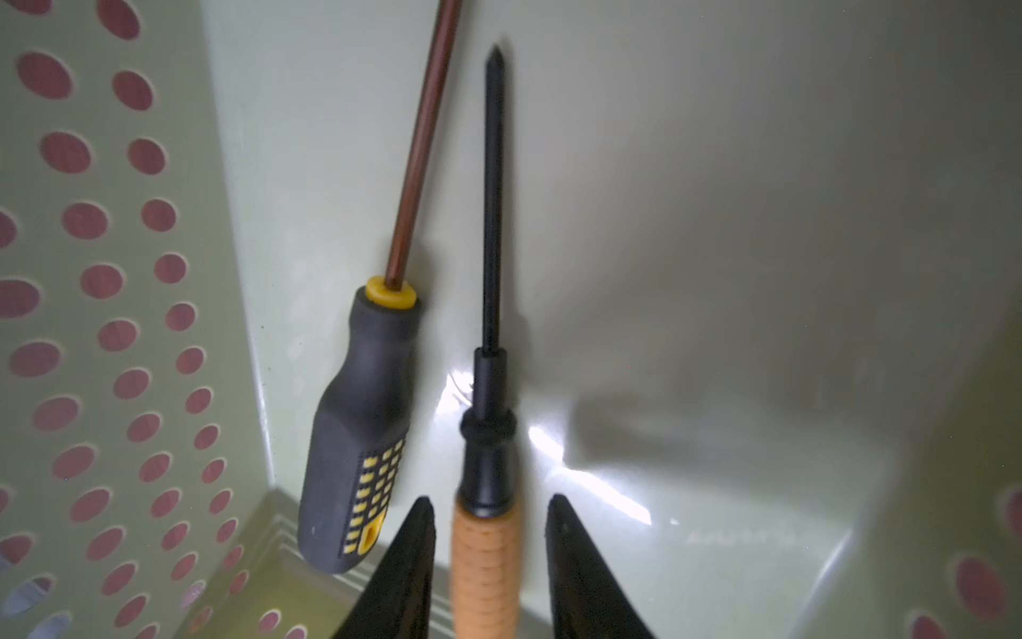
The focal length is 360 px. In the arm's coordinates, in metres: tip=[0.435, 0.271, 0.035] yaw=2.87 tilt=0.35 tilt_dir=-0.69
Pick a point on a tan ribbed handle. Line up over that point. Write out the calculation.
Tan ribbed handle: pixel (487, 553)
Spot straight below the gripper: (508, 499)
Offset right in the image ≈ -0.004 m
Offset up in the image ≈ -0.016 m
Image right, in the arm's axes = (cos(yaw), sin(yaw)) = (cos(2.87), sin(2.87)) = (-0.963, 0.268)
Image up, in the arm's axes = (-sin(yaw), cos(yaw)) = (-0.268, -0.963)
Move = offset right * image right + offset up * image up = -0.004 * (-0.963, 0.268) + (-0.016) * (-0.268, -0.963) = (0.008, 0.014) m
Goal = tip + move = (0.435, 0.271) + (0.008, 0.014) = (0.443, 0.285) m
Length of the move = sqrt(0.008^2 + 0.014^2) = 0.016 m
Lined up before moving (within 0.02 m)? 0.016 < 0.02, so yes
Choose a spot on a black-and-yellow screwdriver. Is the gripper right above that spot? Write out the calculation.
Black-and-yellow screwdriver: pixel (360, 443)
Spot straight below the gripper: (508, 499)
Offset right in the image ≈ -0.043 m
Offset up in the image ≈ 0.012 m
Image right, in the arm's axes = (cos(yaw), sin(yaw)) = (cos(2.87), sin(2.87)) = (-0.963, 0.268)
Image up, in the arm's axes = (-sin(yaw), cos(yaw)) = (-0.268, -0.963)
Move = offset right * image right + offset up * image up = -0.043 * (-0.963, 0.268) + 0.012 * (-0.268, -0.963) = (0.038, -0.023) m
Goal = tip + move = (0.435, 0.271) + (0.038, -0.023) = (0.473, 0.248) m
Length of the move = sqrt(0.038^2 + (-0.023)^2) = 0.044 m
Lined up (within 0.02 m)? 0.044 >= 0.02, so no
